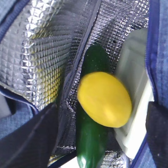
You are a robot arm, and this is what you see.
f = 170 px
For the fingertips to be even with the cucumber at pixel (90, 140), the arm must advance 0.04m.
